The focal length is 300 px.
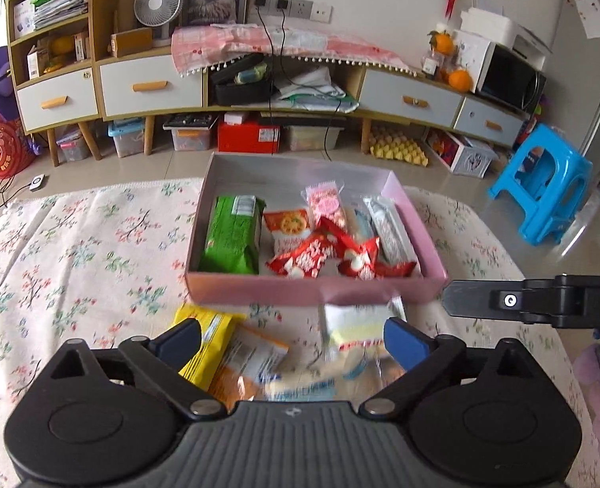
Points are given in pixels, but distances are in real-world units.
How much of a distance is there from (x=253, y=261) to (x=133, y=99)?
2.970 ft

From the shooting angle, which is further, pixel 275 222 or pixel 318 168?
pixel 318 168

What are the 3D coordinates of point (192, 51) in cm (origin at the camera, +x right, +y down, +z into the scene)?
(-33.0, -60.8, 73.8)

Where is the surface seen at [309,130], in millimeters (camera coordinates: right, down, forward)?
(38, -433, 1067)

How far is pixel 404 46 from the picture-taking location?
3.467 ft

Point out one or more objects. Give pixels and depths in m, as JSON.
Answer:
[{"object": "box", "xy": [314, 291], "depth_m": 0.259}]

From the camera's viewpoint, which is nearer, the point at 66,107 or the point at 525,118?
the point at 66,107

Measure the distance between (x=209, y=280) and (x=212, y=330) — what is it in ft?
0.139

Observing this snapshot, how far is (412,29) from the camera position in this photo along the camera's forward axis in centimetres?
99.4

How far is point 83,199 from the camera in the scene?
328mm

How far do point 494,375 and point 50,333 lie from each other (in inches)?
12.89

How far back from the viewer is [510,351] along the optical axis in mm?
76

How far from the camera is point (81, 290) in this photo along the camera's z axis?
0.781ft

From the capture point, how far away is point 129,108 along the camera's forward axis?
82.0cm

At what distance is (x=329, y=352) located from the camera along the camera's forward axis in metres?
0.247

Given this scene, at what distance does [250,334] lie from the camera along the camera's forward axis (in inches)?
9.32

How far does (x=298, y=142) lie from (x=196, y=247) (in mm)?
937

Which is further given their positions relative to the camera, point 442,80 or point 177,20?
point 442,80
